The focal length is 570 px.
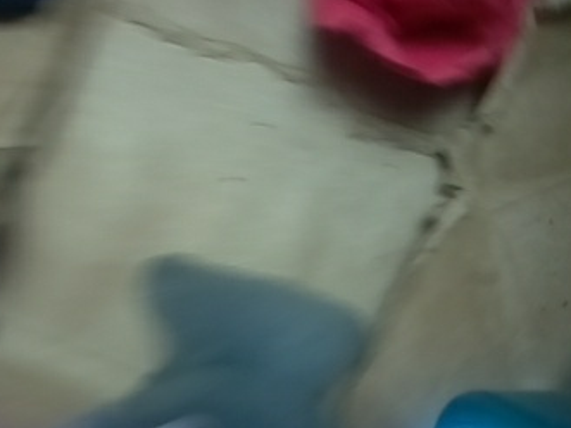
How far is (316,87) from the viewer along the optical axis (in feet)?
0.499

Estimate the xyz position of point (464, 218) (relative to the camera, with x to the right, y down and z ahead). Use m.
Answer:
(0.045, 0.001, 0.153)

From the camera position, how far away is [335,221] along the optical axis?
5.98 inches

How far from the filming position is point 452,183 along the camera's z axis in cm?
15.0

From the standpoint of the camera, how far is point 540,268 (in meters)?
0.156

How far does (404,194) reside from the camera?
0.154 metres

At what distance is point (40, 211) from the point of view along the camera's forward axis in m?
0.140

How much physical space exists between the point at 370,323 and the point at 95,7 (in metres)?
0.108

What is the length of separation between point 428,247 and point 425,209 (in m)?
0.010

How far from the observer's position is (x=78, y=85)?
0.143 meters

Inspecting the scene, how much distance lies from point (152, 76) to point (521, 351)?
11.9 cm

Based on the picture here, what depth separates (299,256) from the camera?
15.1 cm

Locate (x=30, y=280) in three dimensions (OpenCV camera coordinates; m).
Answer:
(-0.066, 0.017, 0.139)

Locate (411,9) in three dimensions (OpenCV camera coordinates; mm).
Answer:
(26, -42, 123)

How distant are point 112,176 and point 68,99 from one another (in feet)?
0.077

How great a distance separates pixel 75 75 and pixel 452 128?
98 millimetres

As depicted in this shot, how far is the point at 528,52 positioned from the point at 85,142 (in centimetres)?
11.1

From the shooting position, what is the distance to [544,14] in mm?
142
